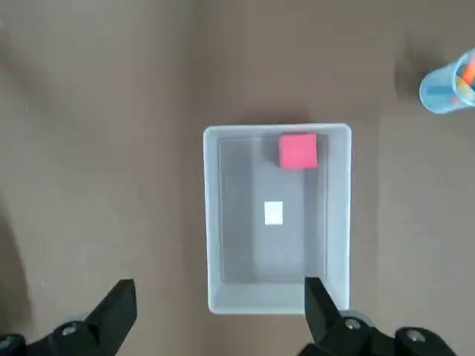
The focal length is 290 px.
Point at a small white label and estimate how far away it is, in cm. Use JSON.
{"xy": [272, 208], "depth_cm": 57.4}
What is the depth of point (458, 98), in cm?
45.7
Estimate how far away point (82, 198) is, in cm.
59.2
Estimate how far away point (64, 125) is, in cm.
58.1
